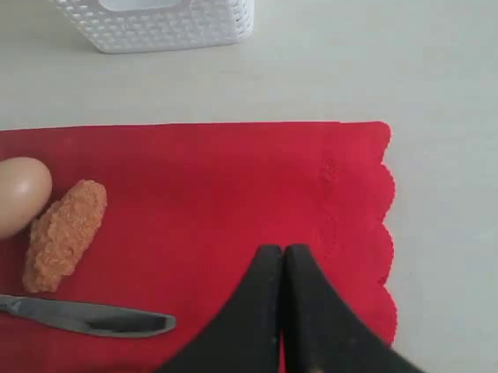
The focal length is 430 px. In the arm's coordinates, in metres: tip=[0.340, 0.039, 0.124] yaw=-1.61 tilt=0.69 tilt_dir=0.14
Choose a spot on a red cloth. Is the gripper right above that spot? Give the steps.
Red cloth: pixel (200, 194)
Going straight down, the gripper lands at: (308, 288)
Offset right in the picture ≈ -0.069 m
Offset up in the picture ≈ 0.056 m
Picture right, in the arm's axes = (cos(yaw), sin(yaw)) = (cos(-1.61), sin(-1.61)) = (-0.039, -0.999)
Picture up, in the arm's axes = (-sin(yaw), cos(yaw)) = (0.999, -0.039)
Move = offset right * picture right + offset up * picture up = -0.069 * (-0.039, -0.999) + 0.056 * (0.999, -0.039) = (0.059, 0.067) m
Goal = tip + move = (0.340, 0.039) + (0.059, 0.067) = (0.399, 0.106) m
Distance to move = sqrt(0.059^2 + 0.067^2) = 0.089 m
Lined up (within 0.02 m)? 0.089 >= 0.02, so no
